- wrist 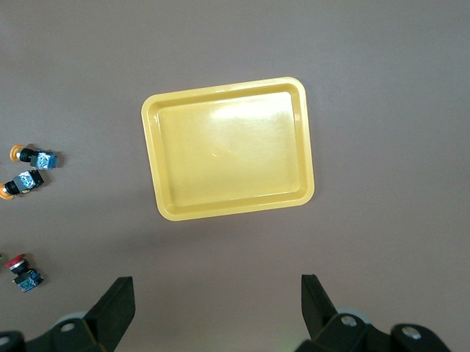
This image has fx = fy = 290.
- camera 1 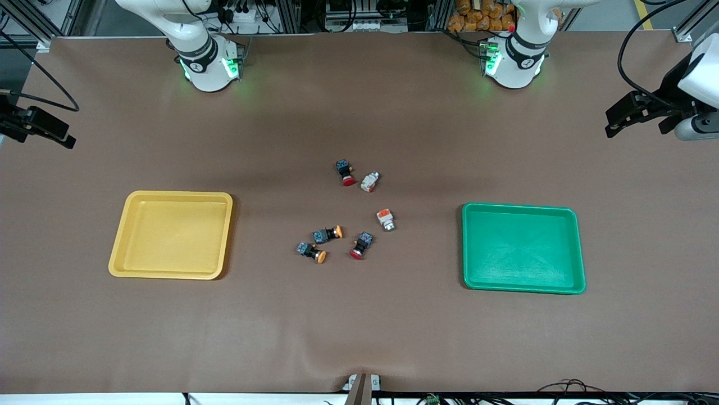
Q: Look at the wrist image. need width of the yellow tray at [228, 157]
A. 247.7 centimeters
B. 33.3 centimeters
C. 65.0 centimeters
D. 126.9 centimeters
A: B
